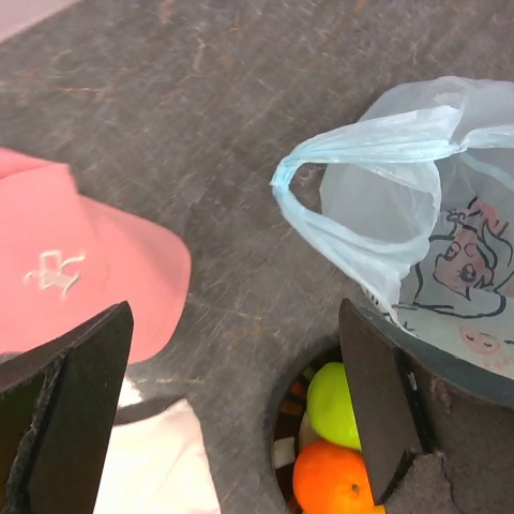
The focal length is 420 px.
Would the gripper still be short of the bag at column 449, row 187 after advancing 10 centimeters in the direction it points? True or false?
true
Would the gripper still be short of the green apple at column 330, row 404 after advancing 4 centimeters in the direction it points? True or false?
true
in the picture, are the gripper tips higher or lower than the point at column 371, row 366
higher
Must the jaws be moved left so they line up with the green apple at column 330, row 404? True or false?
false
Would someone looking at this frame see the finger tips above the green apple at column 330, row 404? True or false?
true
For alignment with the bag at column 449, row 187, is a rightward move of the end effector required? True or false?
true
